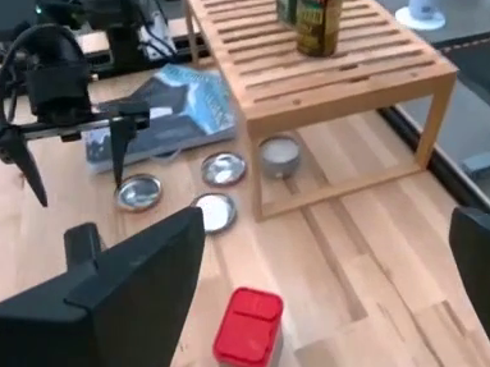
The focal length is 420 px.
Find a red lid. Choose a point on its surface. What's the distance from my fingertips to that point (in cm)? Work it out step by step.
Where the fingertips would meet: pixel (331, 226), depth ≈ 10.9 cm
Red lid: pixel (251, 321), depth ≈ 34.8 cm
Ahead = object depth - fingertip depth = 34.8 - 10.9 = 23.9 cm
Right of the fingertips ≈ -4.4 cm
Down from the fingertips ≈ 12.1 cm
Total distance = √(ahead² + right² + down²) = √(23.9² + (-4.4)² + 12.1²) = 27.1 cm
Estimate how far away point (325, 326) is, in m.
0.428
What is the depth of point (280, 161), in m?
0.557
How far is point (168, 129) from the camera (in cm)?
62.9
